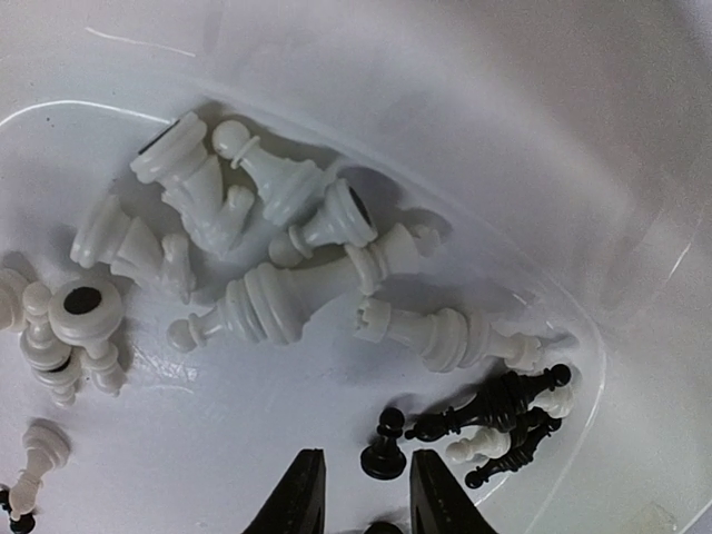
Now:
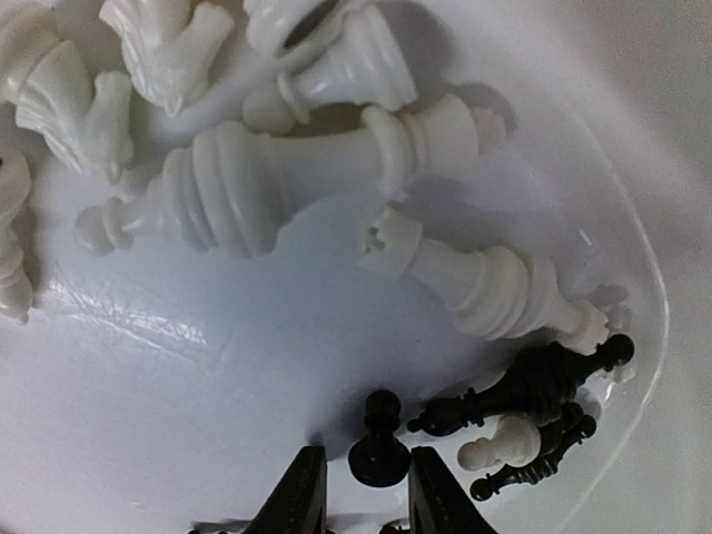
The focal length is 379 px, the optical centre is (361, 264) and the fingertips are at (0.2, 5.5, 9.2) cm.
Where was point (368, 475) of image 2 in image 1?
[378, 470]
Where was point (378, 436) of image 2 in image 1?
[386, 439]
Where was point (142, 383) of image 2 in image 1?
[208, 427]
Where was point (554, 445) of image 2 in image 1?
[522, 440]
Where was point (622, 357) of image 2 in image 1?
[561, 379]
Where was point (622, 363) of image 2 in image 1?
[562, 383]
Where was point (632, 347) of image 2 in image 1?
[568, 371]
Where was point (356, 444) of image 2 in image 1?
[367, 448]
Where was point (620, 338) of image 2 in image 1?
[559, 366]
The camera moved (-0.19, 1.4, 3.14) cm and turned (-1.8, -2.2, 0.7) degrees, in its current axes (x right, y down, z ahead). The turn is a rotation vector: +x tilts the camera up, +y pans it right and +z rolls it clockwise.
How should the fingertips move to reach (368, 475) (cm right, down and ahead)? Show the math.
Same point in image 1: (378, 470)
Lens distortion: too large to triangulate
Estimated depth ~ 8.2 cm
Right of the camera ~ 0.2 cm
Down from the camera ~ 5.1 cm
From the fingertips = (right, down, depth) - fingertips = (0.2, 5.1, 8.2) - (0.2, 5.5, 9.2) = (0.0, -0.4, -1.0) cm
If I closed now, would that point be between the fingertips? yes
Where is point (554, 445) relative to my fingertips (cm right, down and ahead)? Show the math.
Same point in image 1: (522, 440)
Lens distortion: too large to triangulate
Estimated depth ~ 9.5 cm
Right of the camera ~ 5.8 cm
Down from the camera ~ 5.5 cm
From the fingertips = (right, down, depth) - fingertips = (5.8, 5.5, 9.5) - (0.2, 5.5, 9.2) = (5.6, 0.0, 0.3) cm
If I closed now, would that point be between the fingertips? no
